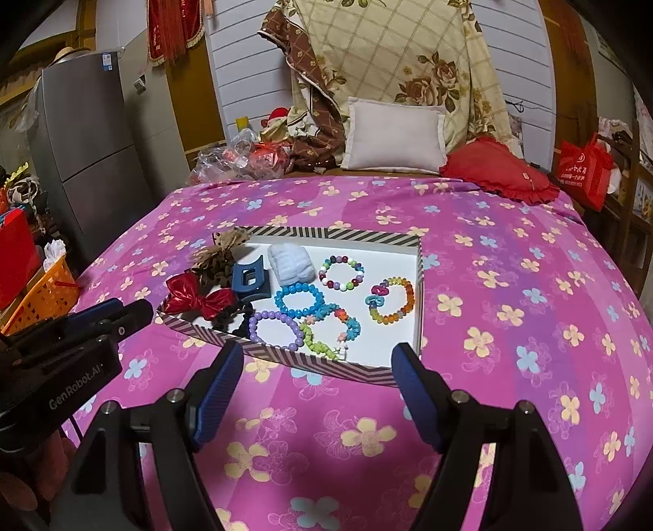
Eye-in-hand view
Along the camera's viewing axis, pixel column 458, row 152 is 70.6 centimeters out.
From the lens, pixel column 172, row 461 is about 4.6 centimeters away.
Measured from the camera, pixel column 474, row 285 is 30.2 centimeters away.
